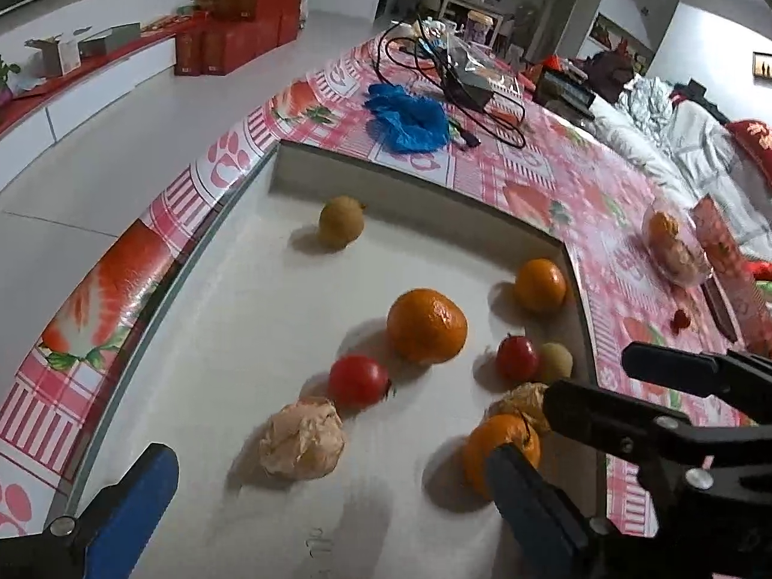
If every pixel's y were replaced by height minus y, which side would the shallow white tray located at 233,317 land on, left or right?
Answer:
left
Using screen coordinates where y increases downward, is the dy needed to move a cursor from the big orange located at 426,326 to the brown fruit located at 341,222 positive or negative?
Answer:
negative
